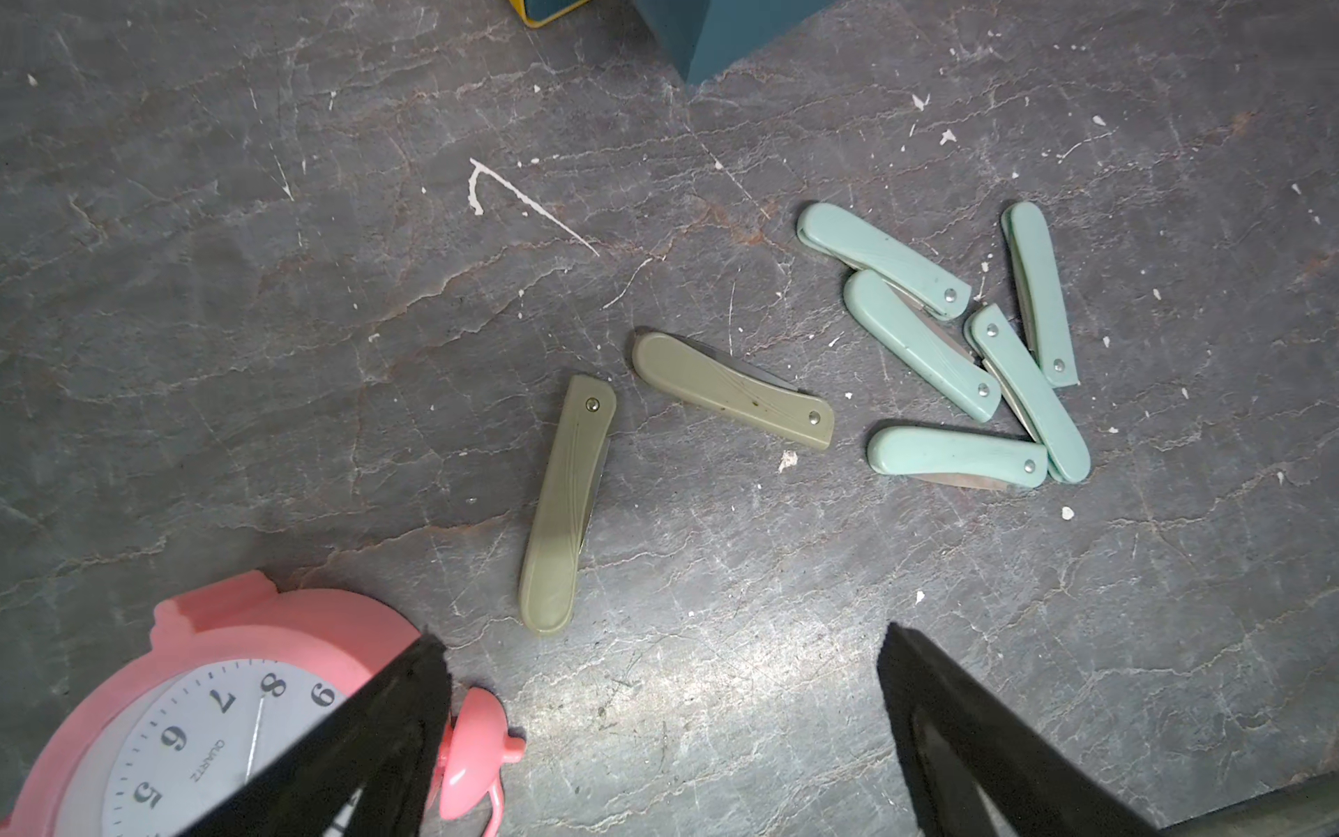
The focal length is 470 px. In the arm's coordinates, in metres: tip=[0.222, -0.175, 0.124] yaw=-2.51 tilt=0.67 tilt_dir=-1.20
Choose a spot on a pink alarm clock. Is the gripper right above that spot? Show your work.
Pink alarm clock: pixel (180, 710)
Where the gripper would land: (616, 570)
Error right in the picture ≈ -0.139 m
Error up in the picture ≈ -0.031 m
Picture right, in the arm's axes = (cos(yaw), sin(yaw)) = (cos(-2.51), sin(-2.51)) = (-0.807, -0.590)
Picture up, in the arm's axes = (-sin(yaw), cos(yaw)) = (0.590, -0.807)
Move = error right · picture right + error up · picture up = -0.139 · (-0.807, -0.590) + (-0.031) · (0.590, -0.807) = (0.094, 0.107) m
Goal = tip + move = (0.222, -0.175) + (0.094, 0.107) = (0.316, -0.068) m
Length of the move = √(0.094² + 0.107²) = 0.142 m
Lined up (within 0.02 m)? 0.142 ≥ 0.02, so no
